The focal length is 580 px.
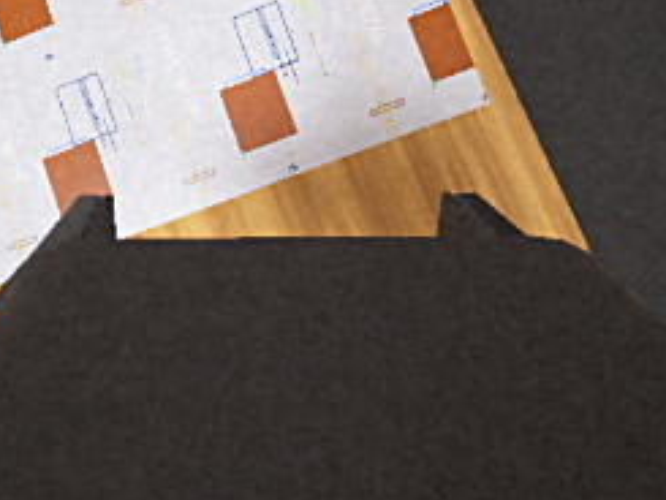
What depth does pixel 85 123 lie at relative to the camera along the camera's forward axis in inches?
8.94

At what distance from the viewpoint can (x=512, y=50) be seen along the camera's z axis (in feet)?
2.931

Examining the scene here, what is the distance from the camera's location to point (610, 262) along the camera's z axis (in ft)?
3.068

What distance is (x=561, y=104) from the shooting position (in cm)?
90.7

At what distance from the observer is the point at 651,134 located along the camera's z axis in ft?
3.015
